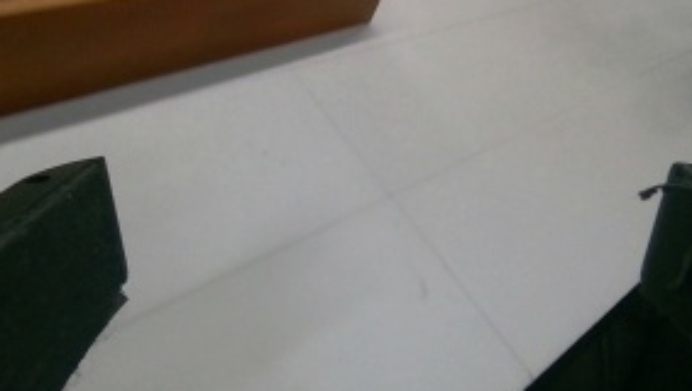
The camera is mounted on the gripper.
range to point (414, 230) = 256 mm
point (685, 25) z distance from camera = 503 mm
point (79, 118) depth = 232 mm
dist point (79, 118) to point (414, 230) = 159 mm
